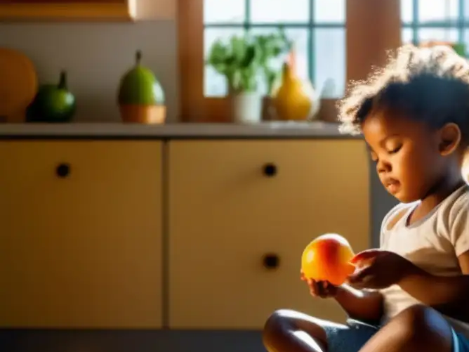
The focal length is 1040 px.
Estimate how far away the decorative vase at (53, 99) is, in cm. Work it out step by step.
Edge pixels: (63, 70), (63, 122)
Actual size ≈ 16.8 cm
Size in the image = 122 - 70 = 52 px
Depth = focal length × actual size / size in the image = 1040 × 16.8 / 52 = 336.0 cm
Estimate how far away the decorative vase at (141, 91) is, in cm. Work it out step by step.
Edge pixels: (139, 49), (139, 123)
Actual size ≈ 23.4 cm
Size in the image = 123 - 49 = 74 px
Depth = focal length × actual size / size in the image = 1040 × 23.4 / 74 = 328.9 cm
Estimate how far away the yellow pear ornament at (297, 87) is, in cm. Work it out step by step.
Edge pixels: (284, 59), (314, 115)
Actual size ≈ 20.8 cm
Size in the image = √((314 - 284)² + (115 - 59)²) = 64 px
Depth = focal length × actual size / size in the image = 1040 × 20.8 / 64 = 338.0 cm
